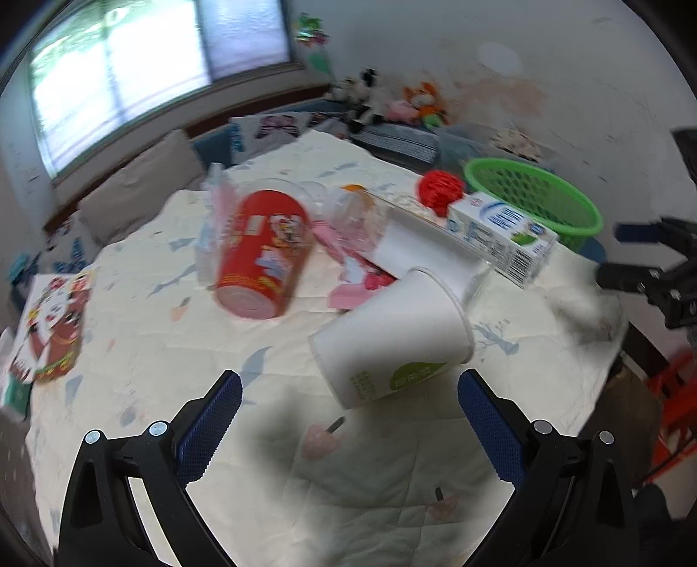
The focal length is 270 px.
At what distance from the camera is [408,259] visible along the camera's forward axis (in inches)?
9.18

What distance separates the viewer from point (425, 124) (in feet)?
3.353

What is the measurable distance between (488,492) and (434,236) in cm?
19.8

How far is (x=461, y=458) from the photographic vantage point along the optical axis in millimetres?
136

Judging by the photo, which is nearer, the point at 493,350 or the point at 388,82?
the point at 493,350

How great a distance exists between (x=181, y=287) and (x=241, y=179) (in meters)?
0.297

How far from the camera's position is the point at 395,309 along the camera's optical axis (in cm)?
14.6

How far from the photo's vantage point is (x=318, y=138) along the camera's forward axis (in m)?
0.552

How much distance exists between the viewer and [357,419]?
164mm

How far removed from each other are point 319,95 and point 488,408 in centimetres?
184.5

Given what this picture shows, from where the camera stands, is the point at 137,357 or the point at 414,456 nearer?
the point at 414,456

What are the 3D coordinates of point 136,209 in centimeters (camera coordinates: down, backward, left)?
(-36.2, -81.1, 87.4)

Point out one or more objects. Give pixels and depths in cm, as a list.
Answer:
- tipped white paper cup [392, 336]: 14.0 cm

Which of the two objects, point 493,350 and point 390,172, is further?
point 390,172

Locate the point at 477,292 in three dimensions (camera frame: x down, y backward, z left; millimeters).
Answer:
(-4, -223, -117)

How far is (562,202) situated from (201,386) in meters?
0.652

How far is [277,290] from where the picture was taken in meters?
0.211

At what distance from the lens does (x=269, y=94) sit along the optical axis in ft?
4.885
